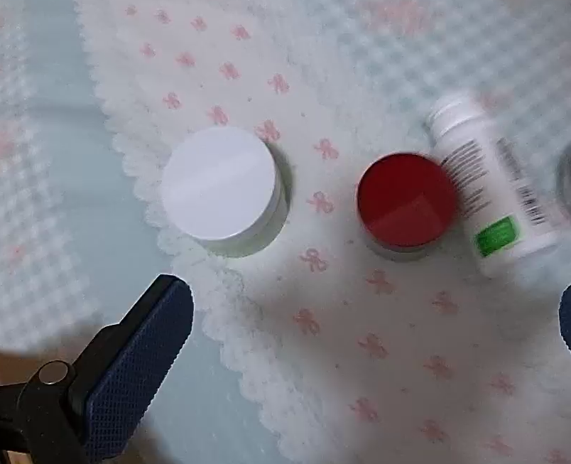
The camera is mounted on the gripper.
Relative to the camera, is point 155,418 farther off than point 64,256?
No
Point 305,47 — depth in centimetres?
Roughly 32.5 cm
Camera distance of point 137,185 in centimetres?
Roughly 31.0 cm
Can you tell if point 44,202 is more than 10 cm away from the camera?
Yes
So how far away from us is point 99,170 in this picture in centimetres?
Roughly 32.0 cm
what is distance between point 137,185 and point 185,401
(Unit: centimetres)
Roughly 15.4 cm
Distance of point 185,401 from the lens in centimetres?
Roughly 25.7 cm
